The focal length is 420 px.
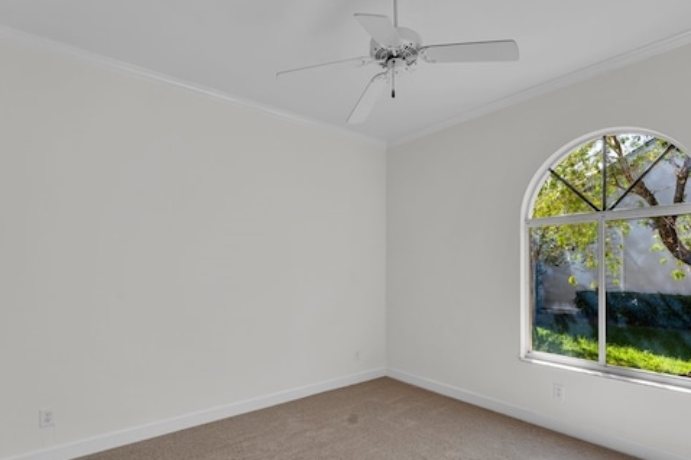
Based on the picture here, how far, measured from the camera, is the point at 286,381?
3888mm

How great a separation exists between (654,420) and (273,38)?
137 inches

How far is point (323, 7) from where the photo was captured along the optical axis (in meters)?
2.43

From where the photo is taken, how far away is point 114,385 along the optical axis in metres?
3.05

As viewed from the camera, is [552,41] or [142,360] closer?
[552,41]

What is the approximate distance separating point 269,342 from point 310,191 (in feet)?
4.86

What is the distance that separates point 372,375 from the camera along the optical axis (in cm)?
452

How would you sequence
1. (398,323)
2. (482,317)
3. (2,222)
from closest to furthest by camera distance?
(2,222)
(482,317)
(398,323)

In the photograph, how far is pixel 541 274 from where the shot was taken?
339cm

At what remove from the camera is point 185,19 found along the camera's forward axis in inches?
103

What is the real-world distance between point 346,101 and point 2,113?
2349mm

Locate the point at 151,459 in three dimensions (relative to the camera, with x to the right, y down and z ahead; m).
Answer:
(-1.27, 1.52, 2.81)

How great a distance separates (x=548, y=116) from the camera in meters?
3.26

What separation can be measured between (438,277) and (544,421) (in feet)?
5.21

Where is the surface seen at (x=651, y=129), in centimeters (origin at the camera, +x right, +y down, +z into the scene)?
(207, -68, 266)

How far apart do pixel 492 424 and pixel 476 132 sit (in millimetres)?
2564

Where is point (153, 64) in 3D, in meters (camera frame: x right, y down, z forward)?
(-1.34, -1.17, 3.19)

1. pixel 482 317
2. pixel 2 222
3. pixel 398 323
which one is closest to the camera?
pixel 2 222

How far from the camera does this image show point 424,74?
10.5 feet

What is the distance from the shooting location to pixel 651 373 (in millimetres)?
2609

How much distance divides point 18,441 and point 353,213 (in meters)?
3.15

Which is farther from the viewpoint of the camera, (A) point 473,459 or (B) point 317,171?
(B) point 317,171
